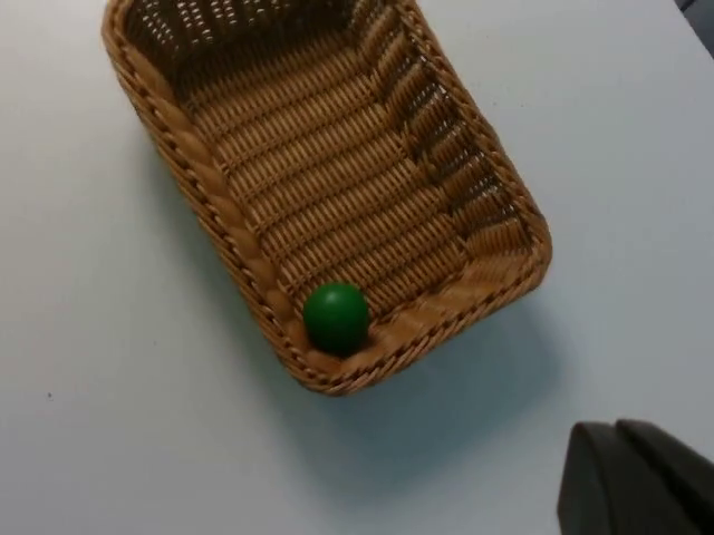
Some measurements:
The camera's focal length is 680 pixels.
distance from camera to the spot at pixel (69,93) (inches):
18.9
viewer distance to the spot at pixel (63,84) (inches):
18.9
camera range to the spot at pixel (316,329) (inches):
17.0
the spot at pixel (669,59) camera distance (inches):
22.8
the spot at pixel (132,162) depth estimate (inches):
18.8
